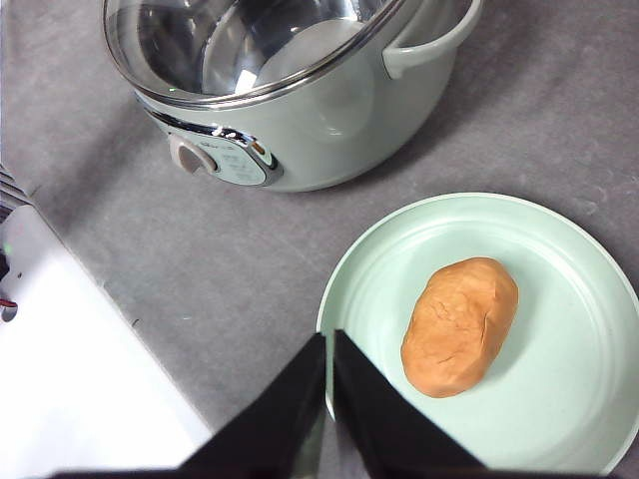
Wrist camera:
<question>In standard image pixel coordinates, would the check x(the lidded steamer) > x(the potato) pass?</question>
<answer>no</answer>
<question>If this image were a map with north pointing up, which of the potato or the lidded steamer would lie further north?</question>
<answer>the lidded steamer</answer>
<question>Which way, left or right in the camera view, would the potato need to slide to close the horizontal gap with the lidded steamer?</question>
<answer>left</answer>
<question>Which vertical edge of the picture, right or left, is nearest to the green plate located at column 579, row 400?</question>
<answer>right</answer>
